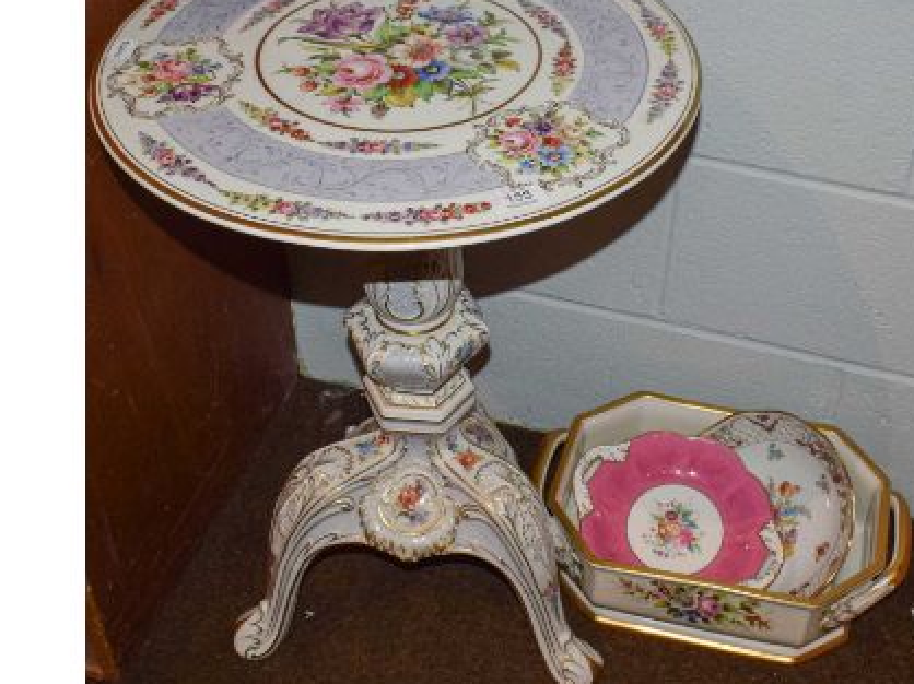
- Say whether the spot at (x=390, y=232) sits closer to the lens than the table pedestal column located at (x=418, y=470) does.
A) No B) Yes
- B)
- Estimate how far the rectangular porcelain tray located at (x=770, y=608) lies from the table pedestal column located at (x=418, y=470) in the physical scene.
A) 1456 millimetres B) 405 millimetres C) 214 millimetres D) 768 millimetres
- B)
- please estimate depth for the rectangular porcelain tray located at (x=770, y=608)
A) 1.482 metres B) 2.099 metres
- B)
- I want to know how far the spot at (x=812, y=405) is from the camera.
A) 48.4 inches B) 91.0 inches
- B)
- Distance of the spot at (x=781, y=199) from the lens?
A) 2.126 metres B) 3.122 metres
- A)
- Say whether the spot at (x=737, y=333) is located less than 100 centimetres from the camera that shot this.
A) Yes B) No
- B)
